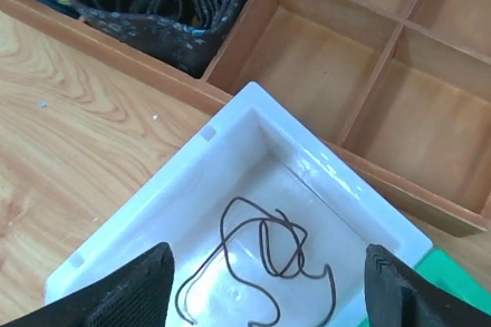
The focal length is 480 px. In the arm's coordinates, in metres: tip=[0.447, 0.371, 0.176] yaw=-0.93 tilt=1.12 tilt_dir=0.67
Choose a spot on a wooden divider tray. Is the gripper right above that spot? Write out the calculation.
Wooden divider tray: pixel (406, 26)
Going straight down, the gripper lands at: (294, 286)
Gap right in the picture ≈ 0.067 m
Gap up in the picture ≈ 0.141 m
Picture right, in the arm's axes = (cos(yaw), sin(yaw)) = (cos(-0.93), sin(-0.93)) = (0.598, -0.802)
Picture up, in the arm's axes = (-sin(yaw), cos(yaw)) = (0.802, 0.598)
Move = gap right * picture right + gap up * picture up = 0.067 * (0.598, -0.802) + 0.141 * (0.802, 0.598) = (0.153, 0.031) m
Goal = tip + move = (0.447, 0.371) + (0.153, 0.031) = (0.600, 0.402) m
Distance to move = sqrt(0.153^2 + 0.031^2) = 0.156 m
Lined up (within 0.02 m)? 0.156 >= 0.02, so no
